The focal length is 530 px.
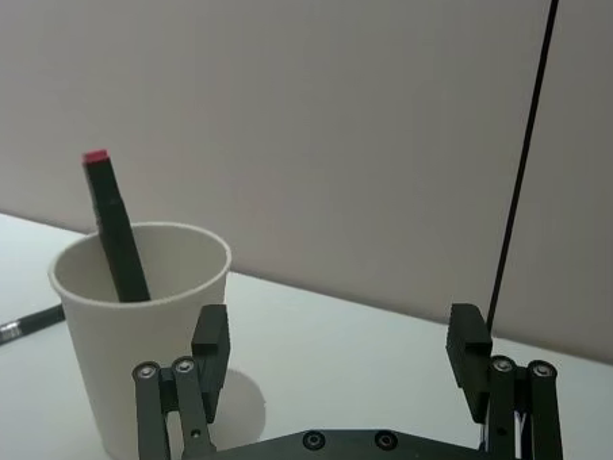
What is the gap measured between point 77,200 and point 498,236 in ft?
1.311

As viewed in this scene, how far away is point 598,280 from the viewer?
37.4cm

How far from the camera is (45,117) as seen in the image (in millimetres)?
506

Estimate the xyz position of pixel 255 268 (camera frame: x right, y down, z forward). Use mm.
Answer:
(-47, 35, 484)

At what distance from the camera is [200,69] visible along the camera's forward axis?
42.5cm

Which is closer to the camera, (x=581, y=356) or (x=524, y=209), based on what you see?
(x=524, y=209)

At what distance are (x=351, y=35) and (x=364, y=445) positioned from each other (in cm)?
31.4

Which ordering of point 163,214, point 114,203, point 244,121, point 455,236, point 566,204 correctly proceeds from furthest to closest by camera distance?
point 163,214 > point 244,121 > point 455,236 > point 566,204 > point 114,203

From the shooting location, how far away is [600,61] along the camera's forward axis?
0.321 meters

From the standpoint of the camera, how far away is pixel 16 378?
0.348m

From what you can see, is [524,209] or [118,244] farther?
[524,209]

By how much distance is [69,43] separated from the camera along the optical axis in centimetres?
46.2

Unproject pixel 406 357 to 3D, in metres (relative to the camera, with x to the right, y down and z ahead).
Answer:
(0.072, 0.092, 0.386)

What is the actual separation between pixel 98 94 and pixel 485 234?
1.155 ft

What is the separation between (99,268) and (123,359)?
0.224 feet

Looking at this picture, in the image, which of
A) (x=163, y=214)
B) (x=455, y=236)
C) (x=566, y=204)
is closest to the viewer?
(x=566, y=204)

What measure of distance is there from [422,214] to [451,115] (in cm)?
7.8

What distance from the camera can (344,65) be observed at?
14.99 inches

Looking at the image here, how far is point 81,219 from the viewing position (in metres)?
0.542

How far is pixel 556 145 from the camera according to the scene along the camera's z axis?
35.0 centimetres

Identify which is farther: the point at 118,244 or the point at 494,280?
the point at 494,280

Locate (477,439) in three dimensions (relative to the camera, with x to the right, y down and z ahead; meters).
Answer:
(0.101, 0.124, 0.318)

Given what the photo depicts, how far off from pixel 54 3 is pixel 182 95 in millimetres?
143
